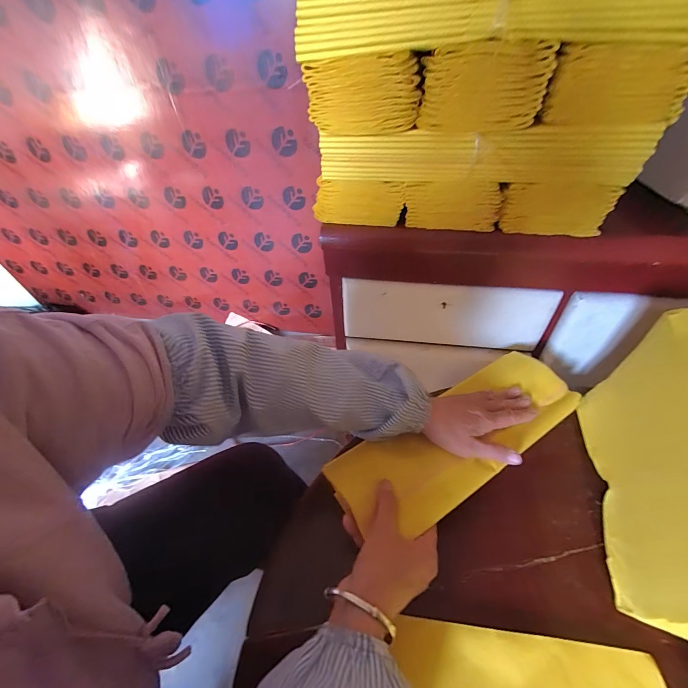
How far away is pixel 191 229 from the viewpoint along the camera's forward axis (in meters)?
1.09

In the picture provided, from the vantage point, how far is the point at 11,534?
159mm

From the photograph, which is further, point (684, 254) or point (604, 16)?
point (684, 254)

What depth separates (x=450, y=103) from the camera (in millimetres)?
333

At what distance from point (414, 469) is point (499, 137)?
1.254 ft

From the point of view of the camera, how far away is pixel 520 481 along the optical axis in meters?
0.41

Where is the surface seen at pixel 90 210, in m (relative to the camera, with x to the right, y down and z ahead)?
(-0.917, -0.480, 1.124)

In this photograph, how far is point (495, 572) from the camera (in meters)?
0.34

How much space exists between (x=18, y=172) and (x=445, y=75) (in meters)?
1.43

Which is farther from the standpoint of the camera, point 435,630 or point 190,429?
point 435,630

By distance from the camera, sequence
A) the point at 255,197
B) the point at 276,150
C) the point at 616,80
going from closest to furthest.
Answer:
the point at 616,80 → the point at 276,150 → the point at 255,197

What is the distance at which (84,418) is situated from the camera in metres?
0.20

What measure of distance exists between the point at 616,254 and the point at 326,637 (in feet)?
1.70

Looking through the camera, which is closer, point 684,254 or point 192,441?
point 192,441

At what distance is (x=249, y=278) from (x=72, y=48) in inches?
27.90

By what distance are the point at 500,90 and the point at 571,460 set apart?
452mm

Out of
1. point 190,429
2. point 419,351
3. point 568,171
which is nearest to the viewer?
point 190,429

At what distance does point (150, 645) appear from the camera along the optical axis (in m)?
0.23

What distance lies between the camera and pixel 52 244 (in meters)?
1.24

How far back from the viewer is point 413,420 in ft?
1.15

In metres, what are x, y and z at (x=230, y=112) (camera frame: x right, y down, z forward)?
(-0.288, -0.587, 0.794)

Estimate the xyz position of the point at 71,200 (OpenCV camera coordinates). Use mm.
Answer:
(-967, -509, 1104)

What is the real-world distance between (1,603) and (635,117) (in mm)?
586
